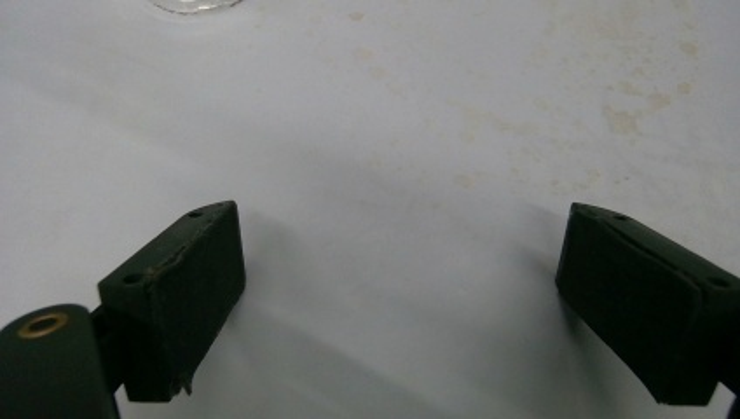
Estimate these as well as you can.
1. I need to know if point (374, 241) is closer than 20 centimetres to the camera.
yes
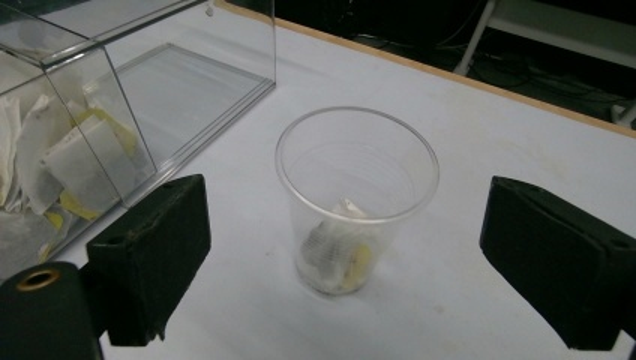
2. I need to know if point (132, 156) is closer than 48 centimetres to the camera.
yes
